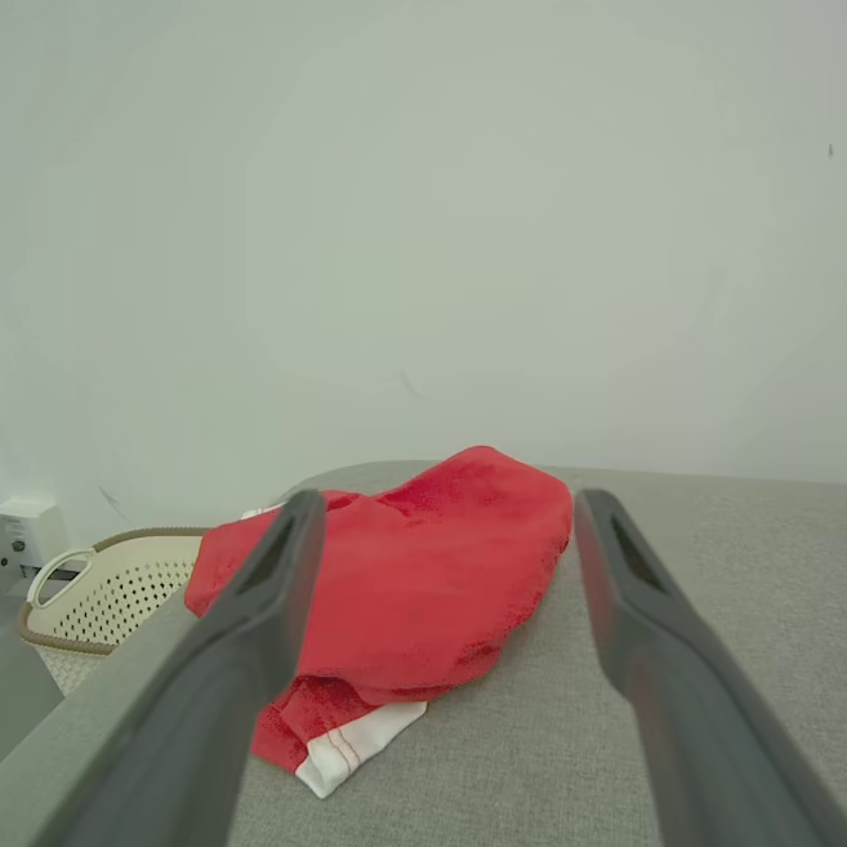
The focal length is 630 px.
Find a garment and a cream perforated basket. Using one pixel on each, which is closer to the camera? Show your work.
Garment: at (445, 545), depth ≈ 30.2 cm
Cream perforated basket: at (141, 562), depth ≈ 81.9 cm
Depths: 30.2 < 81.9
Closer to the camera: garment
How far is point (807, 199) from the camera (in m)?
0.529
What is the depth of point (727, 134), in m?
0.528
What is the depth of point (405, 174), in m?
0.604
